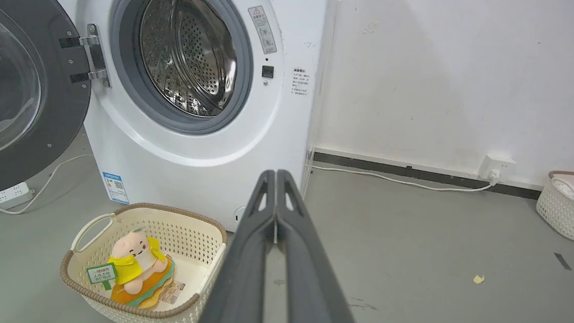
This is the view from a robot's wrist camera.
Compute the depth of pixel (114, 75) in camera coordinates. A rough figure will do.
Roughly 0.57 m.
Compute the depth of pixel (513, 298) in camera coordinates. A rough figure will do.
Roughly 0.65 m.
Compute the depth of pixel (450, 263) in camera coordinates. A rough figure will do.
Roughly 0.73 m.
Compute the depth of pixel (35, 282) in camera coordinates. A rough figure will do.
Roughly 0.55 m.
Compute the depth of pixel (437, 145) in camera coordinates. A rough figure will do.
Roughly 1.01 m.
